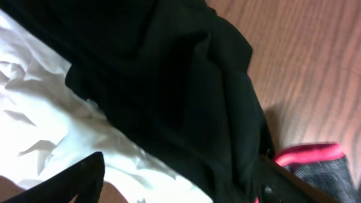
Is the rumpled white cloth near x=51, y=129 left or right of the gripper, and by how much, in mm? left by 120 mm
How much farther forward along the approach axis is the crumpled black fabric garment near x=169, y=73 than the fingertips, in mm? around 99 mm
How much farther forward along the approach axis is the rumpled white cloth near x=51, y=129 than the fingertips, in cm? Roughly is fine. around 7 cm
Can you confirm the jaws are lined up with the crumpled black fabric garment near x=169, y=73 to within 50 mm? yes
